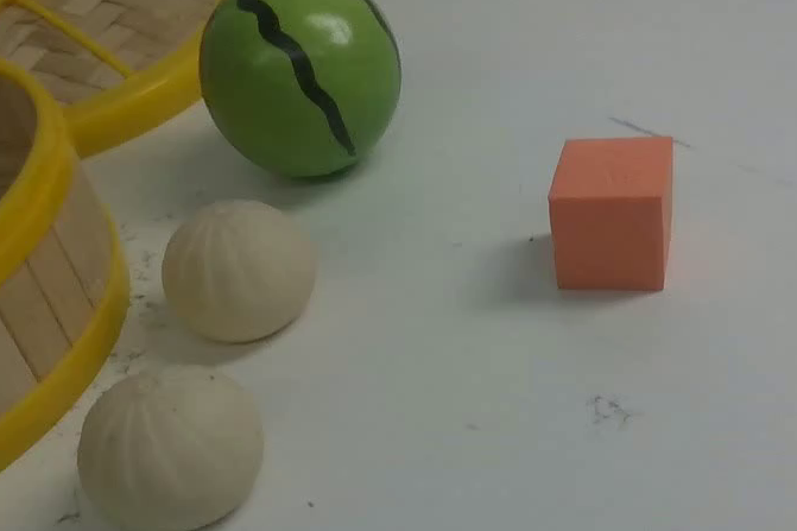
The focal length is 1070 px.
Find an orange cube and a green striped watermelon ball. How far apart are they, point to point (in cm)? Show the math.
Orange cube: at (609, 190), depth ~ 32.2 cm
Green striped watermelon ball: at (298, 44), depth ~ 37.8 cm
Difference across the image ~ 11.7 cm
Depth difference = 37.8 - 32.2 = 5.6 cm
Distance = sqrt(difference across the image**2 + depth difference**2) = sqrt(11.7**2 + 5.6**2) = 13.0 cm
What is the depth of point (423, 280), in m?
0.367
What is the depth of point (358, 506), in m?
0.300
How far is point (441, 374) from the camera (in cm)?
33.2
